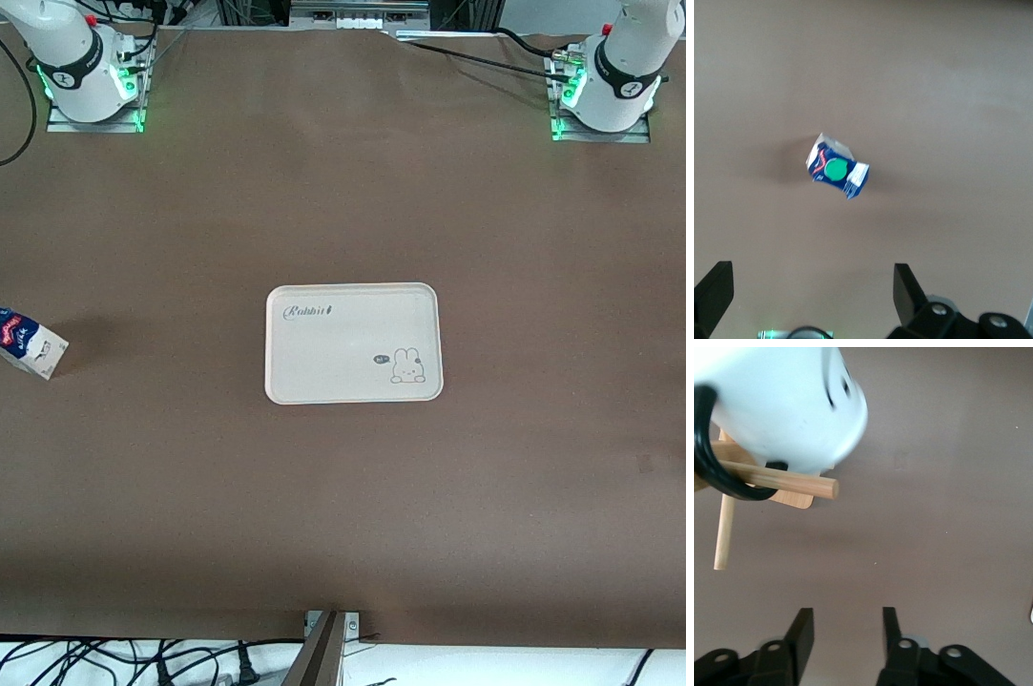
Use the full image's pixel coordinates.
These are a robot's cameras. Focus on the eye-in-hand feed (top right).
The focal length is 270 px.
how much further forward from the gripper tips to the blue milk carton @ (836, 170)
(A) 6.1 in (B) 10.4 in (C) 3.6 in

(B) 10.4 in

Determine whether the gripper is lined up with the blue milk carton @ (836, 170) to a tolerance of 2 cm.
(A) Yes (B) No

(B) No

